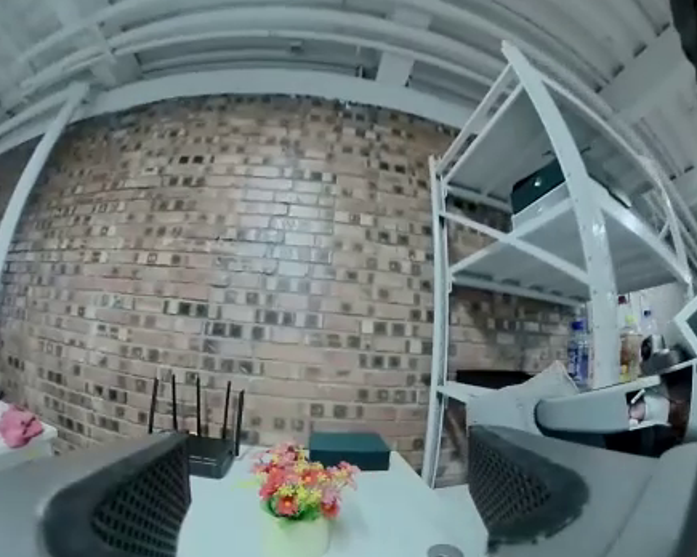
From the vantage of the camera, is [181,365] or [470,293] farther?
[470,293]

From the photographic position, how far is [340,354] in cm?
79.2

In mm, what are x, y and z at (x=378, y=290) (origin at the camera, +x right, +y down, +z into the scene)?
(112, 43, 883)

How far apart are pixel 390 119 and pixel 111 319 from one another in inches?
60.69

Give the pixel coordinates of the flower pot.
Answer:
[302,532]

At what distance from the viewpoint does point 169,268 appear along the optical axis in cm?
77.4

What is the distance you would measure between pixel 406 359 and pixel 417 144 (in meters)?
1.02

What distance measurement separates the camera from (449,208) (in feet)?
3.46

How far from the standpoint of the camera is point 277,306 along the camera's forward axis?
2.637ft

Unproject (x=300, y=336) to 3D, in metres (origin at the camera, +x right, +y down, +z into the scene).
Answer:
(-0.163, 0.196, 0.786)

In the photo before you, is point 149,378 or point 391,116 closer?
point 149,378

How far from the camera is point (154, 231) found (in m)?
0.80

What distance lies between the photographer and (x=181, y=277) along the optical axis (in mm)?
773

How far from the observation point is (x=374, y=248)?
92.8 centimetres

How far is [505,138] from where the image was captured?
0.73m

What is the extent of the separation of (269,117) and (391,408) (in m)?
1.37

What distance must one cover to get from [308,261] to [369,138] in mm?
690

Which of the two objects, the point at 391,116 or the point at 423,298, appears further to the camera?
the point at 391,116
